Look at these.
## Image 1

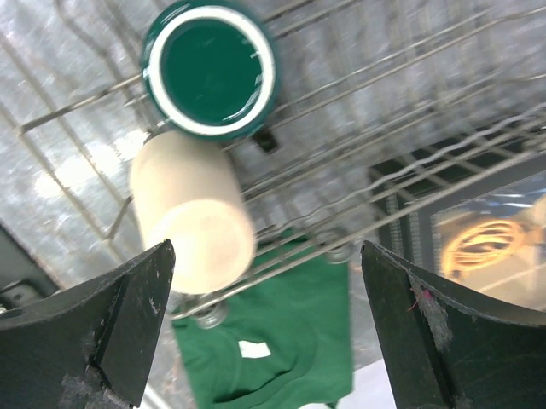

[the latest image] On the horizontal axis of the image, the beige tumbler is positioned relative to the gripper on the left.
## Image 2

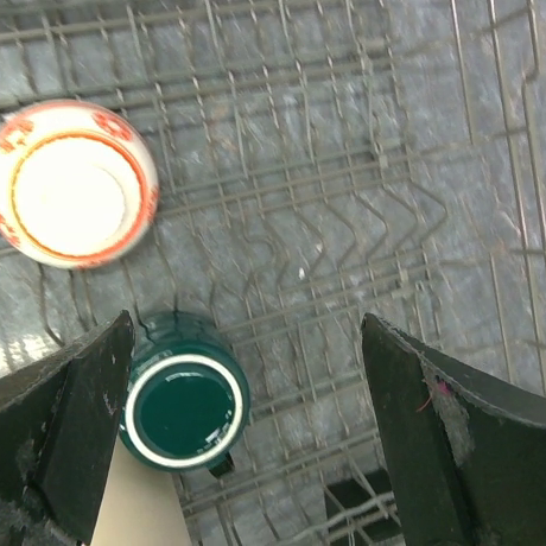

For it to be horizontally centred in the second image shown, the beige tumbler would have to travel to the right.
